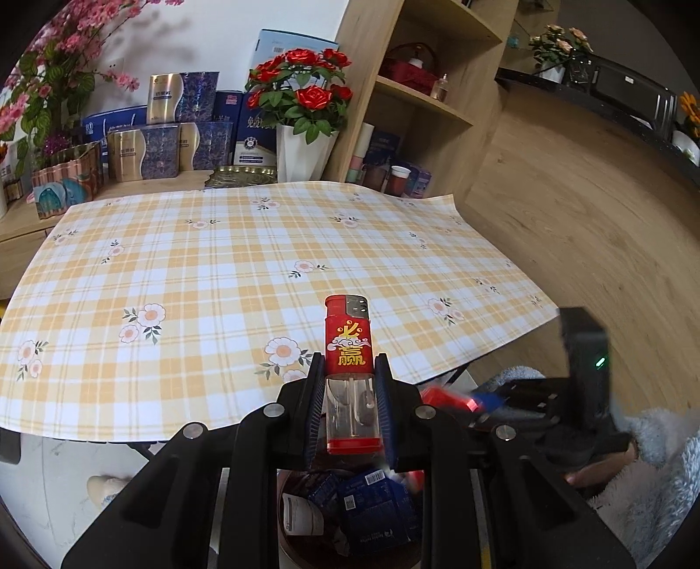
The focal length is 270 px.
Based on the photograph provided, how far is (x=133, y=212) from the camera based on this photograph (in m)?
0.407

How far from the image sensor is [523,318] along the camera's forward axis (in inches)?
19.41

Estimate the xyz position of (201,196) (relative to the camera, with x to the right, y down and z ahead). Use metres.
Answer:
(-0.330, -0.213, 0.515)

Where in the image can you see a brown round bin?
(306, 543)

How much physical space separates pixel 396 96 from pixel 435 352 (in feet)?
2.962

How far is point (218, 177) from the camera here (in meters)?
0.665

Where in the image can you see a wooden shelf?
(420, 92)

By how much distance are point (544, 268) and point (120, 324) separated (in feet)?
3.336

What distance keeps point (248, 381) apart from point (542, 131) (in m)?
1.034

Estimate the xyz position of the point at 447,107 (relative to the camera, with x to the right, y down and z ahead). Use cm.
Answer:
(30.8, -56.7, 65.0)

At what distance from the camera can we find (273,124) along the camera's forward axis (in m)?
0.583

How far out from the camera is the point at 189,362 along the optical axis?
0.789 feet

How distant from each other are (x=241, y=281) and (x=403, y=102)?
1.022 m

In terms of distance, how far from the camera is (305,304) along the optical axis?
1.170 ft

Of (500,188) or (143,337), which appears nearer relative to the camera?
(143,337)

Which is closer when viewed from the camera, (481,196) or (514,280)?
(514,280)

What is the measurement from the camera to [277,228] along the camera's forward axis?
1.589ft

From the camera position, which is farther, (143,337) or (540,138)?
(540,138)

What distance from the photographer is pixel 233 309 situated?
31.3cm

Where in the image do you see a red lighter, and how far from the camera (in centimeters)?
(349,346), 12.3 centimeters
